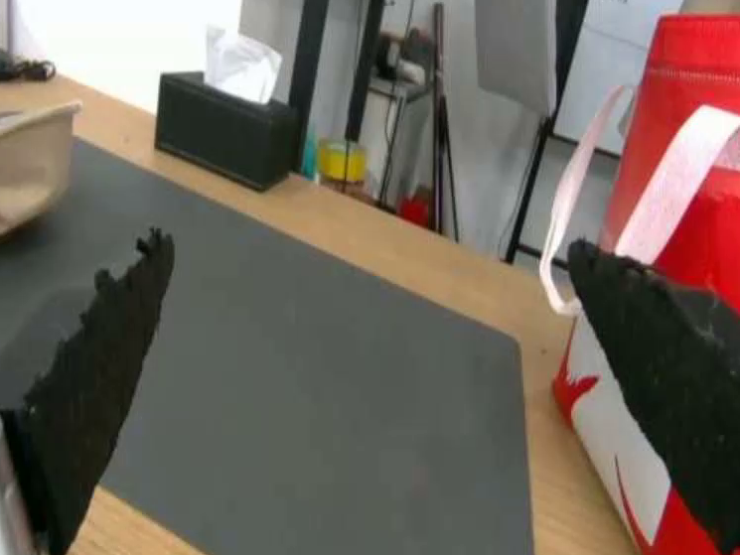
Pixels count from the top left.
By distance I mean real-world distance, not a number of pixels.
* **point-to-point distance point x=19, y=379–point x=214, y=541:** 25 cm
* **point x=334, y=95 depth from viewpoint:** 146 cm
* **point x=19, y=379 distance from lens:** 7 cm
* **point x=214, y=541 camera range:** 29 cm
